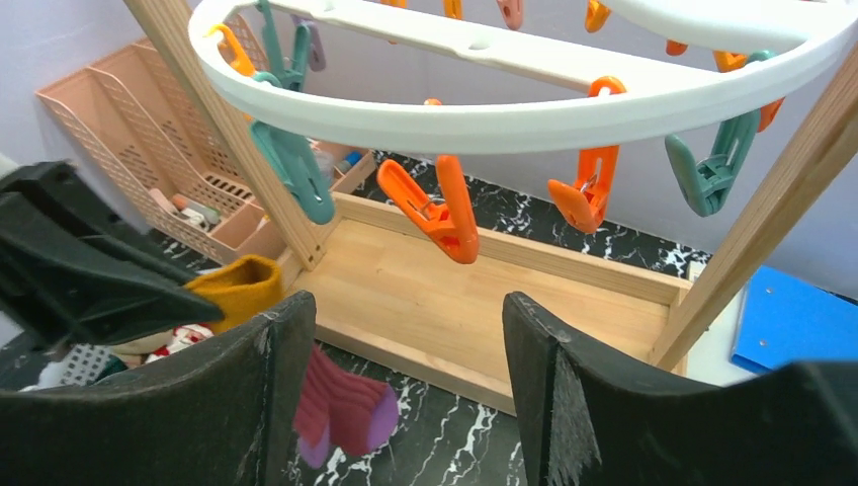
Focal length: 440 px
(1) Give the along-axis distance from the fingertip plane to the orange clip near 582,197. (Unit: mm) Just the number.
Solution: 47
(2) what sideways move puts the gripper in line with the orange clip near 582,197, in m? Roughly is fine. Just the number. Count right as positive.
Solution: 0.07
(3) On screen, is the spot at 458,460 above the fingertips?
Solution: no
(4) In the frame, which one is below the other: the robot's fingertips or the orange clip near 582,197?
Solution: the robot's fingertips
